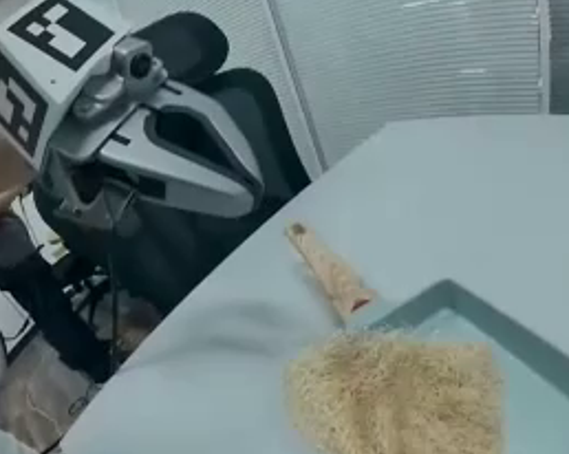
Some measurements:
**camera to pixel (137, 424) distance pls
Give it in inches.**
12.1 in.

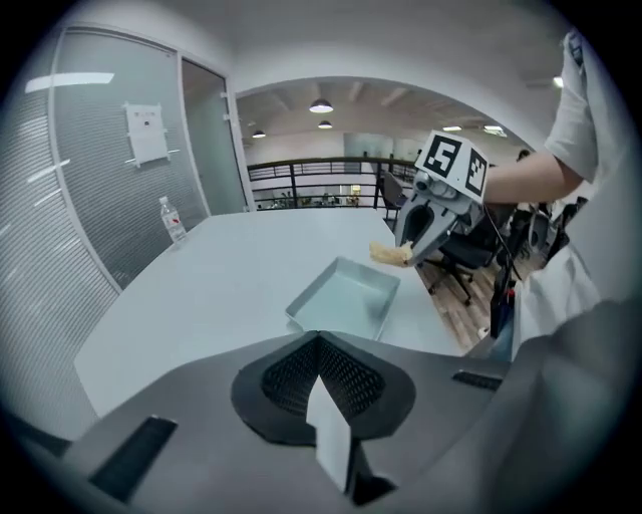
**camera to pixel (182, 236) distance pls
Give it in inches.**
19.6 in.

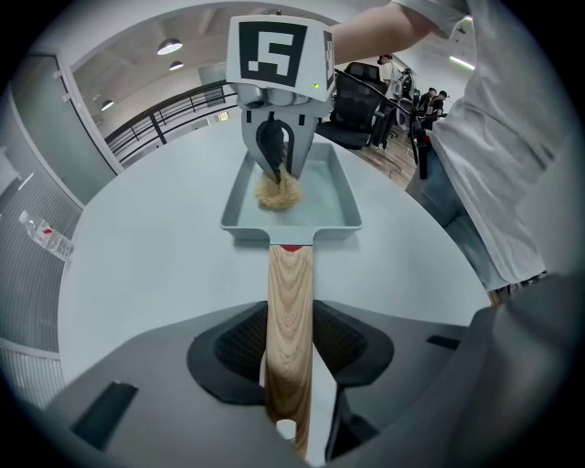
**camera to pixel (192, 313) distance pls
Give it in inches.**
4.9 in.

